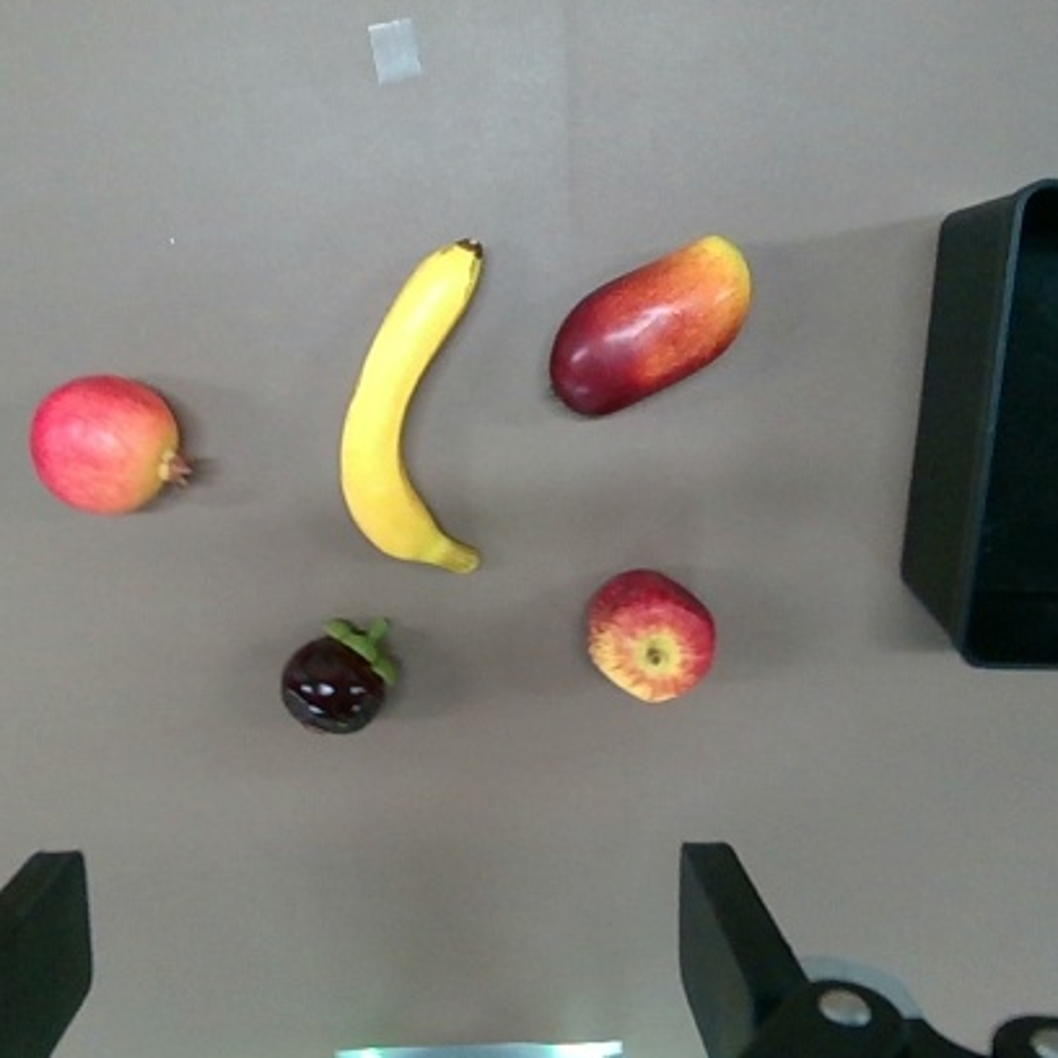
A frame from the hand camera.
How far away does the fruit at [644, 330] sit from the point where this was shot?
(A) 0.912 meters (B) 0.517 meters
(B) 0.517 meters
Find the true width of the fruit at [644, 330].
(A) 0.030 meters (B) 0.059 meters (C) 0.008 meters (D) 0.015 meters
(B) 0.059 meters
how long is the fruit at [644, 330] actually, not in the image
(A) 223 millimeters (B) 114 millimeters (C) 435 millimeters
(B) 114 millimeters
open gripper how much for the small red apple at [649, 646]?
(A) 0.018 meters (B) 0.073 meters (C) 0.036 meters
(B) 0.073 meters
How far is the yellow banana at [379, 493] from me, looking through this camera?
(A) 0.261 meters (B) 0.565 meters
(B) 0.565 meters
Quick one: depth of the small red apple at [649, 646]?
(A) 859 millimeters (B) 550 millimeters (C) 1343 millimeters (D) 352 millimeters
(B) 550 millimeters
